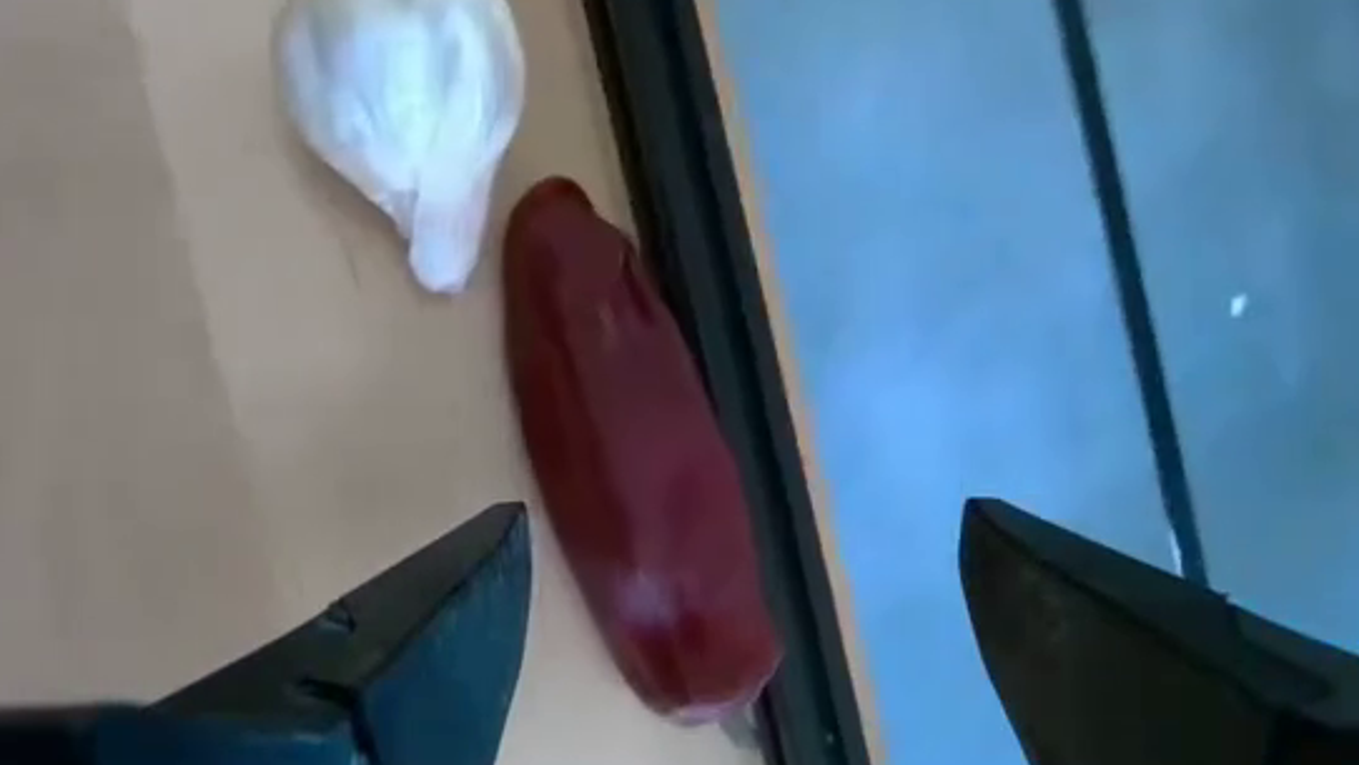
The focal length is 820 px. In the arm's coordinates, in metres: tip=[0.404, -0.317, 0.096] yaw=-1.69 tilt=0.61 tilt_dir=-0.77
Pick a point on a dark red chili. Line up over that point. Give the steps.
Dark red chili: at (638, 522)
Spot straight below the gripper: (561, 531)
Offset right in the image ≈ 0.013 m
Offset up in the image ≈ 0.002 m
Image right, in the arm's axes = (cos(yaw), sin(yaw)) = (cos(-1.69), sin(-1.69)) = (-0.119, -0.993)
Image up, in the arm's axes = (-sin(yaw), cos(yaw)) = (0.993, -0.119)
Move = offset right × image right + offset up × image up = 0.013 × (-0.119, -0.993) + 0.002 × (0.993, -0.119) = (0.000, -0.013) m
New position = tip + move = (0.404, -0.317) + (0.000, -0.013) = (0.404, -0.330) m
Distance to move = √(0.000² + (-0.013)²) = 0.013 m
Lined up to begin with (within 0.02 m)? 0.013 < 0.02, so yes
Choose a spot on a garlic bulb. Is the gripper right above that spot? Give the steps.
Garlic bulb: at (412, 96)
Spot straight below the gripper: (561, 531)
Offset right in the image ≈ -0.039 m
Offset up in the image ≈ 0.082 m
Image right, in the arm's axes = (cos(yaw), sin(yaw)) = (cos(-1.69), sin(-1.69)) = (-0.119, -0.993)
Image up, in the arm's axes = (-sin(yaw), cos(yaw)) = (0.993, -0.119)
Move = offset right × image right + offset up × image up = -0.039 × (-0.119, -0.993) + 0.082 × (0.993, -0.119) = (0.086, 0.029) m
New position = tip + move = (0.404, -0.317) + (0.086, 0.029) = (0.490, -0.288) m
Distance to move = √(0.086² + 0.029²) = 0.091 m
Lined up (within 0.02 m)? 0.091 ≥ 0.02, so no
